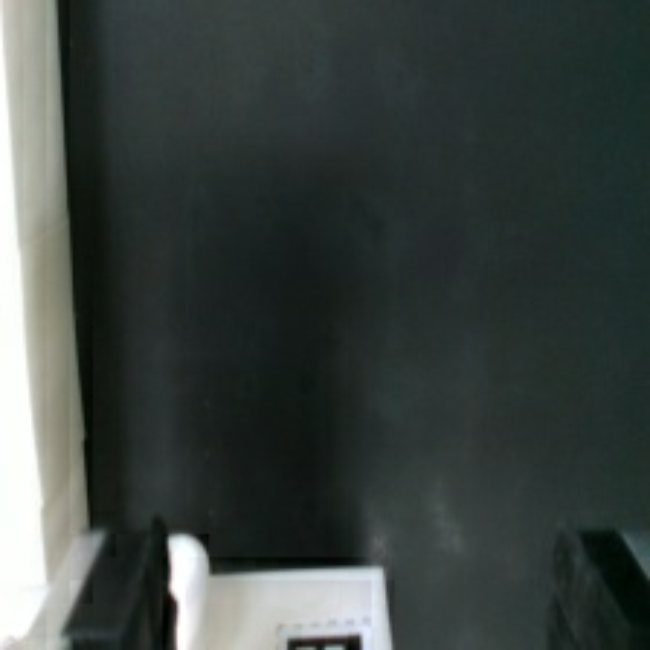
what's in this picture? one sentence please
a mostly bare, dark surface seen from above, with a pale edge along the left, a white object with a black-and-white printed pattern at the bottom, and dark gripper fingers in the lower corners.
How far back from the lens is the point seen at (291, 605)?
13.5 centimeters.
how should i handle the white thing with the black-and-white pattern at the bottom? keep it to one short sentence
hold it by its plain white edges so the printed pattern stays clean and uncovered.
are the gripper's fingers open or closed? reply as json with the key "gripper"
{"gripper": "open"}
